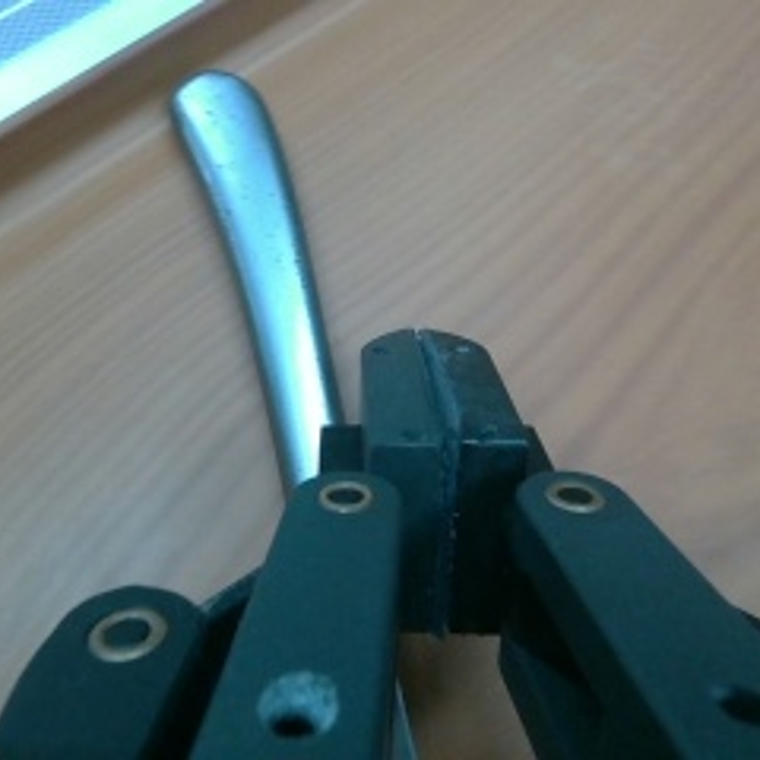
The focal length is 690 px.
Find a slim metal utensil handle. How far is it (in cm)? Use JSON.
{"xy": [261, 239], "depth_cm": 11.1}
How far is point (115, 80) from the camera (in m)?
0.132
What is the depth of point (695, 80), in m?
0.149
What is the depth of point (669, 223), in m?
0.133
